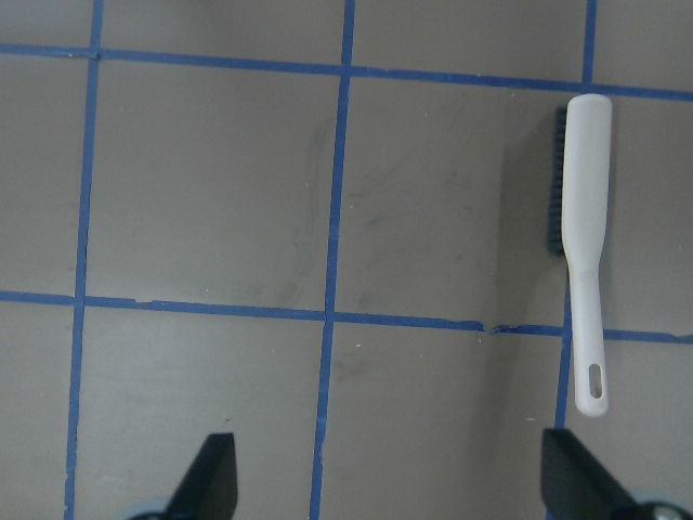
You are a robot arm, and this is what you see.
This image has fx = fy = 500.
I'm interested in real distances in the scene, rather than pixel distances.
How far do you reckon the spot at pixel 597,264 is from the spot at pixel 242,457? 384 millimeters.
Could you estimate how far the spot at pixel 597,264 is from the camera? 443 millimeters.
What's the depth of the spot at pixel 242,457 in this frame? 498 millimeters.
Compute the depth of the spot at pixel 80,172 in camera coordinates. 486 millimeters.
